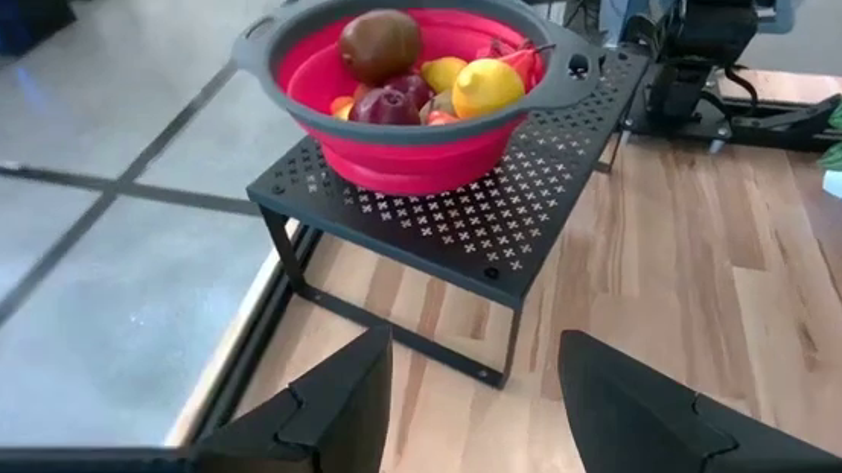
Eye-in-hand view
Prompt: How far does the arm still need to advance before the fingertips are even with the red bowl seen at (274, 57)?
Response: 0.263 metres

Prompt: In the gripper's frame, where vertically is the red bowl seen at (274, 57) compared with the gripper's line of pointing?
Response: 0.080 metres up

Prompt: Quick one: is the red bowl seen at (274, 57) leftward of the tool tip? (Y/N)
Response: Y

